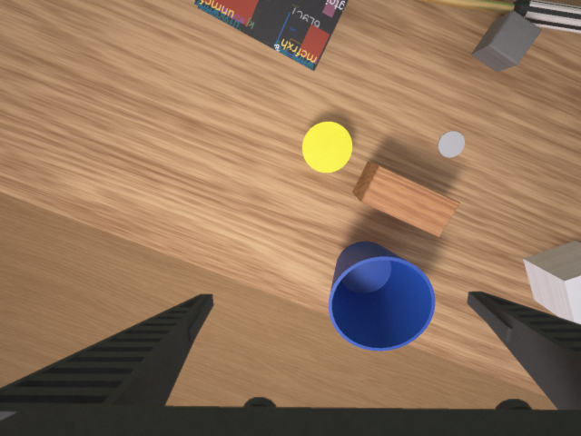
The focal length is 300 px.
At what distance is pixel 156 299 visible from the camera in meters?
1.309

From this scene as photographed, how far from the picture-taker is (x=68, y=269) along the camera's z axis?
1295mm

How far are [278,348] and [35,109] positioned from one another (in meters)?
1.262

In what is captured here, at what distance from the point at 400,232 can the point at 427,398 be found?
1414mm

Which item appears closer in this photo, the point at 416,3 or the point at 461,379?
the point at 416,3

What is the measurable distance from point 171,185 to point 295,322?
43.57 inches

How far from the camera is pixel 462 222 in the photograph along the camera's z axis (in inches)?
12.46

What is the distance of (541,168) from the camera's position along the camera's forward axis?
299 millimetres

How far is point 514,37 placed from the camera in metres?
0.246

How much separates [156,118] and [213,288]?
42.24 inches

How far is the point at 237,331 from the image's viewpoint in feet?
4.355

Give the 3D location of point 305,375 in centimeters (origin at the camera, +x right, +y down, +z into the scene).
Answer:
(6.9, 72.5, 136.7)

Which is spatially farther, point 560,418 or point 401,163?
point 401,163

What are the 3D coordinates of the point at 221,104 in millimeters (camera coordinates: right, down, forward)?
(-70, -115, 299)

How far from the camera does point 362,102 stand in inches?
11.50

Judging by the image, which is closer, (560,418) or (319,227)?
(560,418)

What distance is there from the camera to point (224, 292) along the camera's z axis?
1.283 metres

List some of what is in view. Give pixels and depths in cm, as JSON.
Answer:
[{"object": "cup", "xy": [379, 298], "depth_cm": 32.5}, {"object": "block", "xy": [404, 199], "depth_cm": 25.9}, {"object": "cube", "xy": [506, 42], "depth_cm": 24.7}, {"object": "cylinder", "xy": [327, 147], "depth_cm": 28.5}, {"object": "screwdriver", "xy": [529, 10], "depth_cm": 25.2}, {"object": "coin", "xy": [451, 143], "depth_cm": 29.5}]
